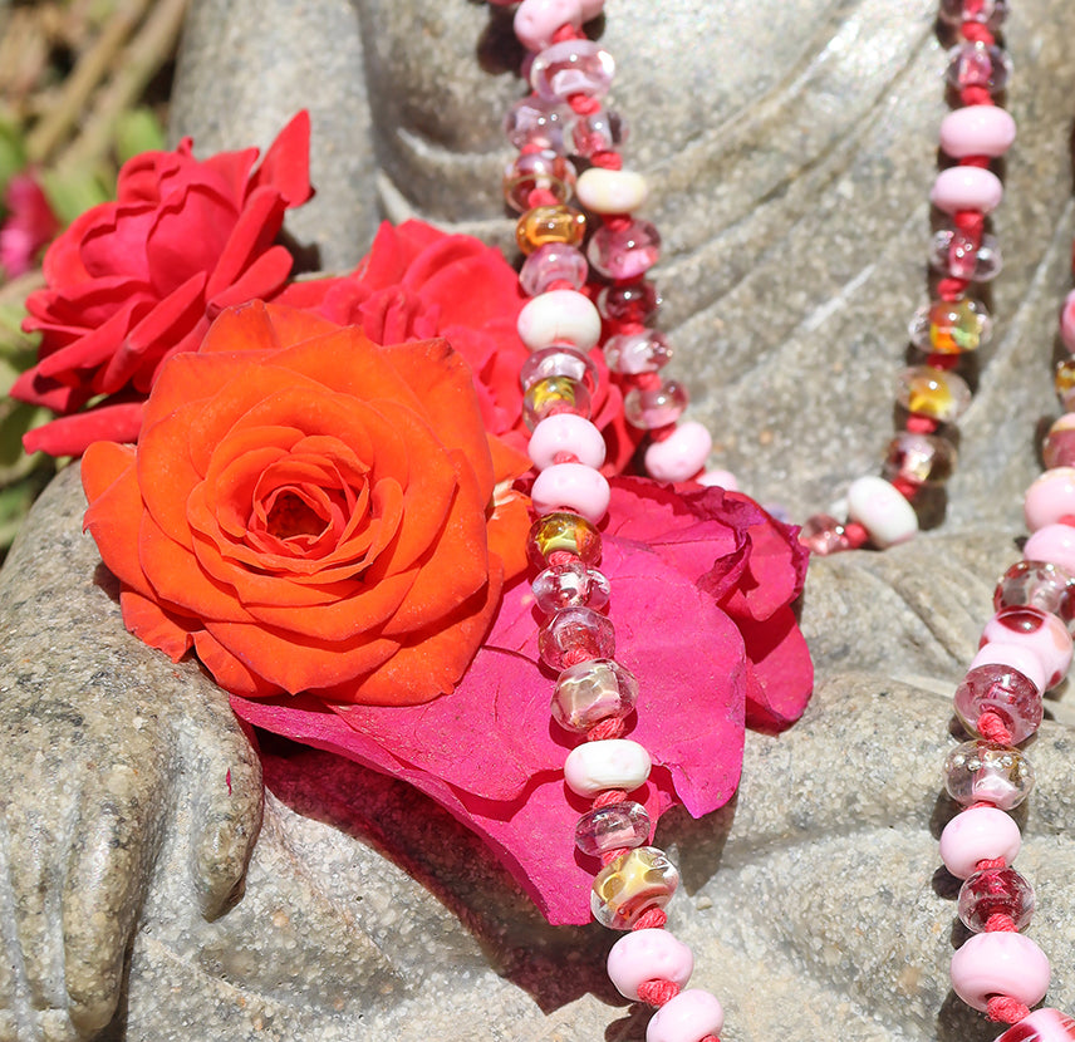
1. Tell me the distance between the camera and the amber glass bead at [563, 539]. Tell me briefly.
About 12.0in from the camera.
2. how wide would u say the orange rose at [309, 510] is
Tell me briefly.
Looks like 2.4in.
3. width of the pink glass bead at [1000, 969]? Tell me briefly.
0.5in, roughly.
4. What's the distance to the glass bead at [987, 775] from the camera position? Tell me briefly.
Looks like 11.5in.
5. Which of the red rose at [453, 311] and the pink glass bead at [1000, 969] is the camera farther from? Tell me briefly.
The red rose lies farther out.
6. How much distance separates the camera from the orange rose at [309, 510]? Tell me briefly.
About 11.7in from the camera.
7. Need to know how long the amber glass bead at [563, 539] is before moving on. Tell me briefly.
About 0.4in.
